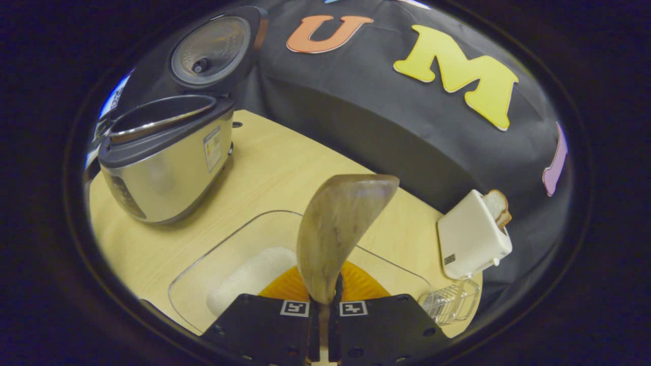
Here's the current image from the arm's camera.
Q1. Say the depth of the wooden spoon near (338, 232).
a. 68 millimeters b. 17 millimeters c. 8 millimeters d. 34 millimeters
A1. a

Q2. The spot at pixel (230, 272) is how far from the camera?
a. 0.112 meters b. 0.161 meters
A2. b

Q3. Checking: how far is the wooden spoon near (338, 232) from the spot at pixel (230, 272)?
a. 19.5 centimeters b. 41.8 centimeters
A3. a

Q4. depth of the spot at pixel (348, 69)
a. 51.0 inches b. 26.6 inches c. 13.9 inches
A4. c

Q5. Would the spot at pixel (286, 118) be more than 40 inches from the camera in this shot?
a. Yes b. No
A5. b

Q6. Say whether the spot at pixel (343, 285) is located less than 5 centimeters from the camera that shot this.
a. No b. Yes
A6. a

